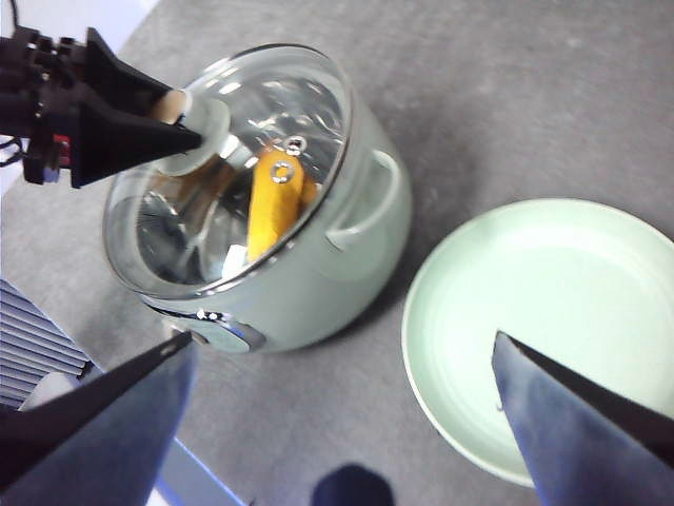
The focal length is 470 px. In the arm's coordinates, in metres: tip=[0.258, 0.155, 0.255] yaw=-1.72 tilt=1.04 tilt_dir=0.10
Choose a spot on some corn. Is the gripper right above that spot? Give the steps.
Corn: at (276, 200)
Spot straight below the gripper: (480, 487)
Error right in the image: about -0.126 m
Error up in the image: about 0.217 m
Image right, in the arm's axes = (cos(yaw), sin(yaw)) = (cos(-1.72), sin(-1.72)) = (-0.149, -0.989)
Image up, in the arm's axes = (-sin(yaw), cos(yaw)) = (0.989, -0.149)
Move = error right * image right + error up * image up = -0.126 * (-0.149, -0.989) + 0.217 * (0.989, -0.149) = (0.233, 0.092) m
Target = tip + move = (0.258, 0.155) + (0.233, 0.092) = (0.491, 0.247) m
Length of the move = sqrt(0.233^2 + 0.092^2) = 0.251 m
Lined up (within 0.02 m)? 0.251 >= 0.02, so no
